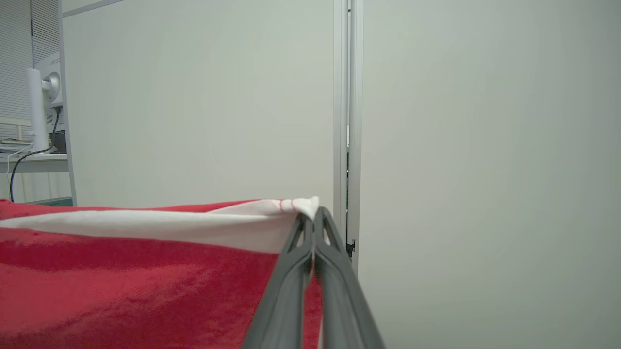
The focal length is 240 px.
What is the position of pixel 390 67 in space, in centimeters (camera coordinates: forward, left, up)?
(59.1, -20.0, 31.1)

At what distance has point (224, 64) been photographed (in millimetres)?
690

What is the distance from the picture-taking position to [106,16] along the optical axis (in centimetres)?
77.4

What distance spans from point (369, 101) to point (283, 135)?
0.807ft

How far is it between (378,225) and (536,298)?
410 mm

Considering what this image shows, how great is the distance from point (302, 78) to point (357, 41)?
0.544 ft

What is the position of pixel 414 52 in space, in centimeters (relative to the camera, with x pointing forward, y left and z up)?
(57.4, -25.1, 34.1)

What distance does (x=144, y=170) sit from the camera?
79.7cm

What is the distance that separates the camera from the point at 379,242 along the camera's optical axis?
0.65 metres

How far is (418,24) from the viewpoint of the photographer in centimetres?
56.5

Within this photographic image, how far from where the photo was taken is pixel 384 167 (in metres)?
0.62

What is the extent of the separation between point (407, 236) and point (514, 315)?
31.8cm

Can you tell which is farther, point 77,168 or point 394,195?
point 77,168

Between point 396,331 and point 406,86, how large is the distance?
0.65 m

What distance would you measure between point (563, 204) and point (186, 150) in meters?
1.00

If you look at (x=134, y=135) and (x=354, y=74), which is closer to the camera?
(x=354, y=74)

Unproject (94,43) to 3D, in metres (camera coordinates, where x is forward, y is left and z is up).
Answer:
(0.797, 0.749, 0.519)

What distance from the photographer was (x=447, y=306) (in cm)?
61.4

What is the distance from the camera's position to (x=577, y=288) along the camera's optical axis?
1.728ft

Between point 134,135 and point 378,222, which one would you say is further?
point 134,135

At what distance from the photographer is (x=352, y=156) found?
638 millimetres
